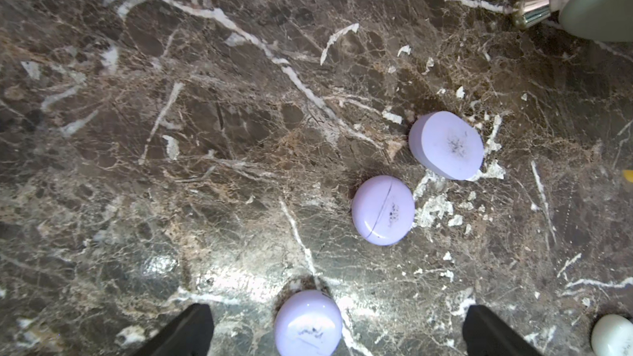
The gripper's remaining advance to be level with the lilac case at 384,204 is 4.0 inches.
The side of the gripper that the lilac case at 384,204 is on is the right.
